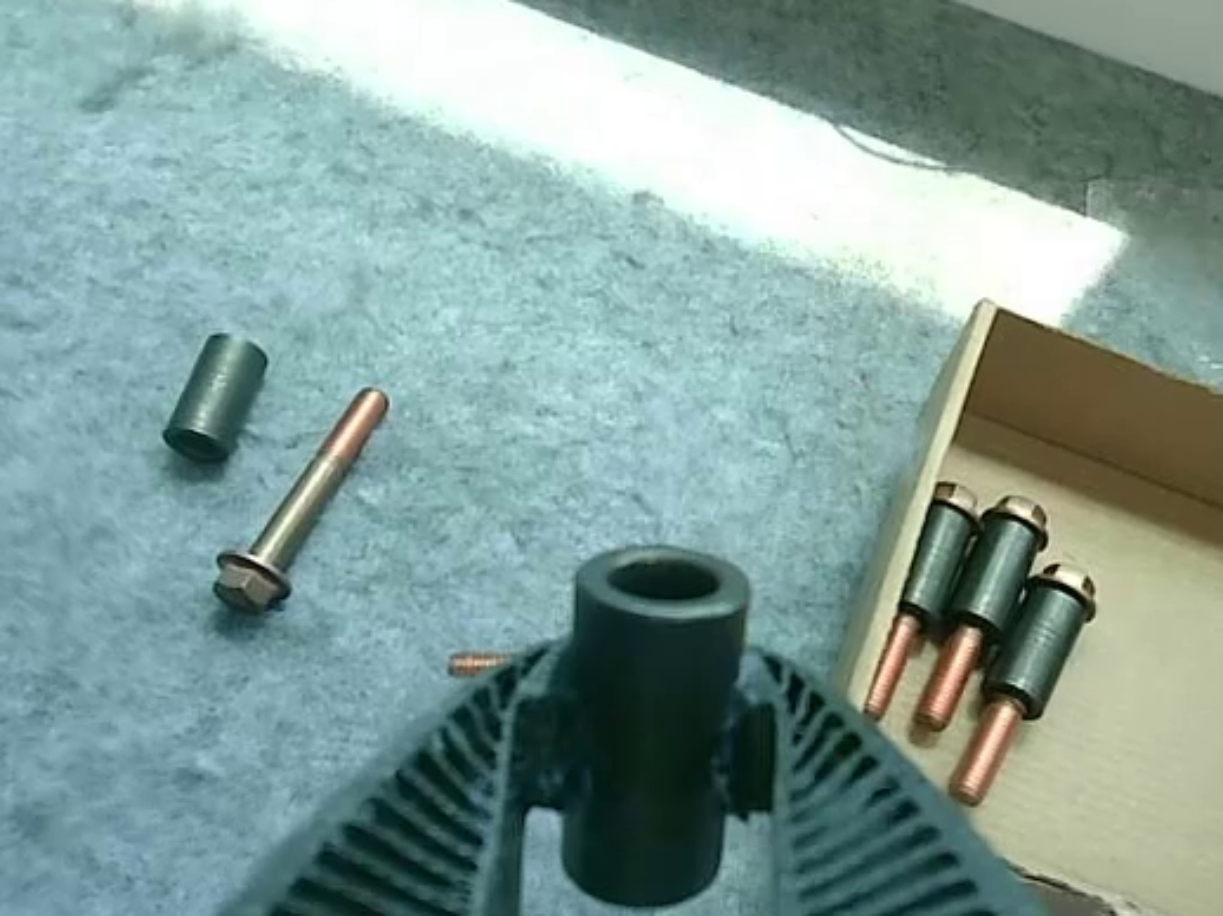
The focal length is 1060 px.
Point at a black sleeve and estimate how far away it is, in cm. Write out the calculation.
Position in the image: (662, 777)
Opposite edges: (621, 906), (661, 547)
Size in the image = √((661 - 621)² + (906 - 547)²) = 361 px
Actual size ≈ 4.0 cm
Distance = focal length · actual size / size in the image = 1060 · 4.0 / 361 = 11.7 cm
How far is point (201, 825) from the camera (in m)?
0.257
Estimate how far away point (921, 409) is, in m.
0.352
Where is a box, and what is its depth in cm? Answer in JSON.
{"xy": [1214, 692], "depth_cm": 31.3}
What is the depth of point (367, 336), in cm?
33.6
